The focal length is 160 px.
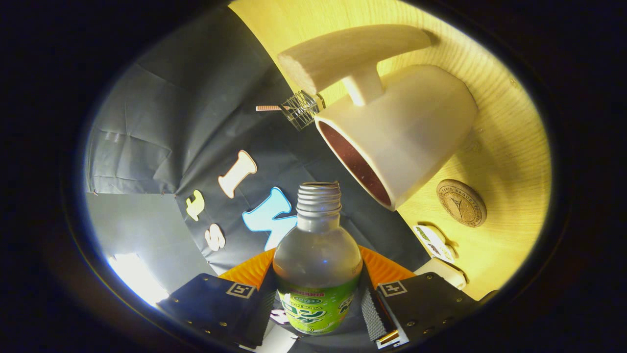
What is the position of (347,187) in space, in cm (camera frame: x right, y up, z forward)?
(11.8, -2.1, 63.7)

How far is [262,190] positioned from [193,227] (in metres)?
0.83

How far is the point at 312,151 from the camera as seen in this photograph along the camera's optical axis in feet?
2.28

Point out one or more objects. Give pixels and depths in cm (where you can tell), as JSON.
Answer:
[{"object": "white cup", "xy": [407, 133], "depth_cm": 5.8}, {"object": "round cork coaster", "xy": [461, 202]}, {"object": "wooden table", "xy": [509, 146]}, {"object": "clear bottle", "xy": [317, 259]}, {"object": "pale wooden handle", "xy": [353, 54]}, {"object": "stick", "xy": [268, 108]}]

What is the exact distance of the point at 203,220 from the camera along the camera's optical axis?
895 millimetres

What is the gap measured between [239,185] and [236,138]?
0.31 m

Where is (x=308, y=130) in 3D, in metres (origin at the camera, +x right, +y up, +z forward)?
(-0.043, 0.279, 0.712)

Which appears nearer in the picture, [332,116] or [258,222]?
[332,116]

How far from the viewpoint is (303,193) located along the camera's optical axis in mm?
99

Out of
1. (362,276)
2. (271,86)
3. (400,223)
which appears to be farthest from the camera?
(271,86)

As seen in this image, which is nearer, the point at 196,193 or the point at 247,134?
the point at 247,134

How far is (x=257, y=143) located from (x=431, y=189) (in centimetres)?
81.1

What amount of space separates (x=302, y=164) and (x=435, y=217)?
57.3 centimetres

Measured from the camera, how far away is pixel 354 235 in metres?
0.61

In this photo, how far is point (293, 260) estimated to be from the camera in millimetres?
91

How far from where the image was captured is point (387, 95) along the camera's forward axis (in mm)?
59

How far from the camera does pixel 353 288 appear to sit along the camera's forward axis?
3.66 inches

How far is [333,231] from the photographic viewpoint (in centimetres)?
10.2
